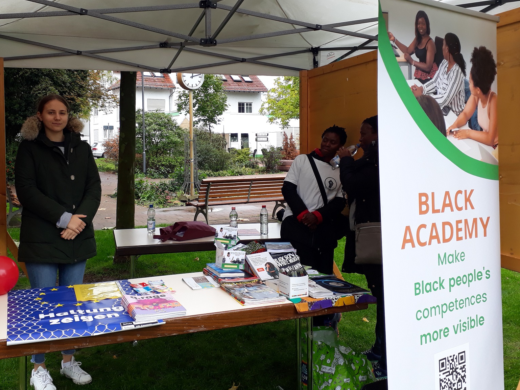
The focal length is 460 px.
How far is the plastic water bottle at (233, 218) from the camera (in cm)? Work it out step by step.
Edge pixels: (233, 206), (233, 227)
Physical size ≈ 15.7 cm
Apparent size = 227 - 206 = 21 px
Distance = focal length · physical size / apparent size = 460 · 15.7 / 21 = 343.9 cm
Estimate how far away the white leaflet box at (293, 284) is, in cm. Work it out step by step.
Edge pixels: (277, 284), (308, 284)
Physical size ≈ 15.9 cm
Apparent size = 308 - 277 = 31 px
Distance = focal length · physical size / apparent size = 460 · 15.9 / 31 = 235.9 cm
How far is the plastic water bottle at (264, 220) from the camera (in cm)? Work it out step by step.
Edge pixels: (264, 204), (264, 235)
Physical size ≈ 28.3 cm
Apparent size = 235 - 204 = 31 px
Distance = focal length · physical size / apparent size = 460 · 28.3 / 31 = 419.9 cm
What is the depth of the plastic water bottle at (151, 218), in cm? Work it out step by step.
Edge pixels: (152, 203), (152, 237)
Physical size ≈ 31.2 cm
Apparent size = 237 - 203 = 34 px
Distance = focal length · physical size / apparent size = 460 · 31.2 / 34 = 422.1 cm
